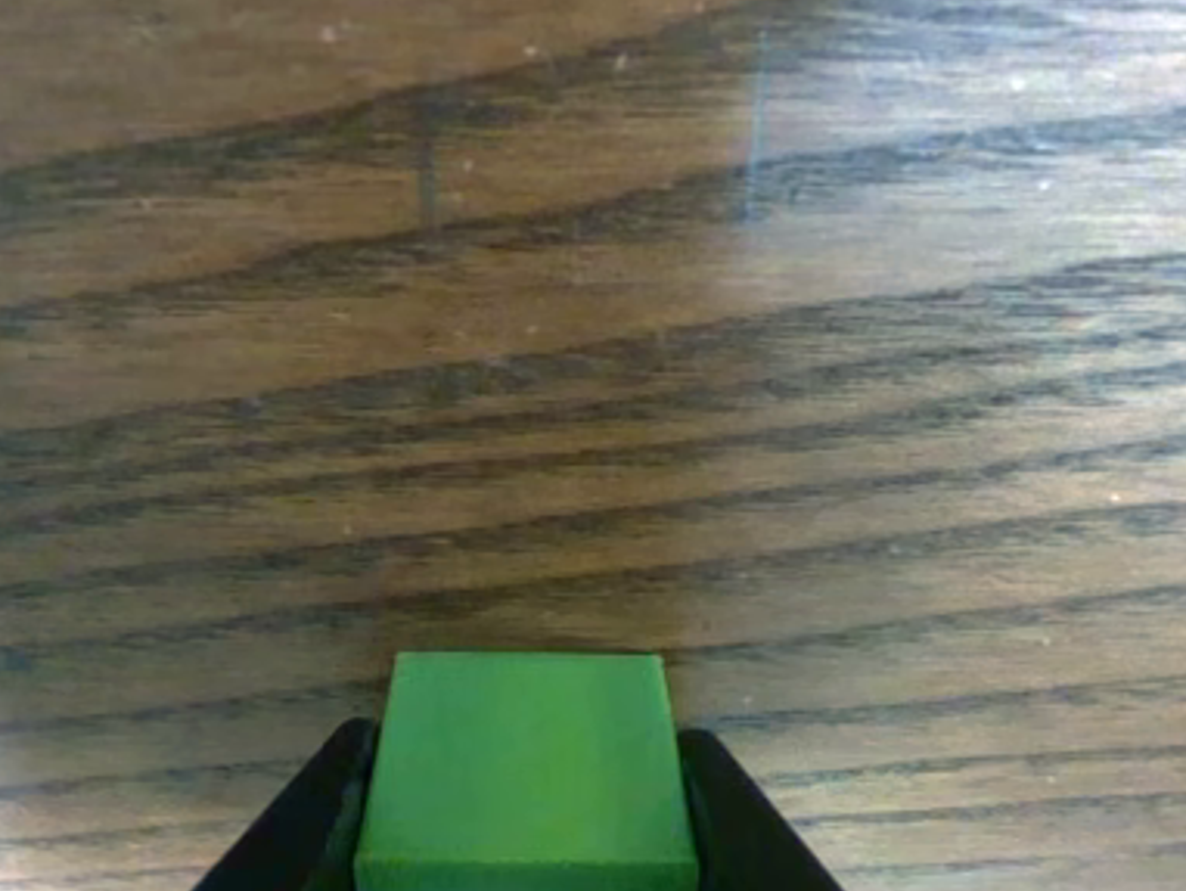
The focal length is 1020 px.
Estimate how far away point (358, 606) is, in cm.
9.7
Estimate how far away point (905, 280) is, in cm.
8.4
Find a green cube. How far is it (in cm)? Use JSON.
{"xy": [526, 852], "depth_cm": 7.4}
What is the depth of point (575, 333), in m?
0.09
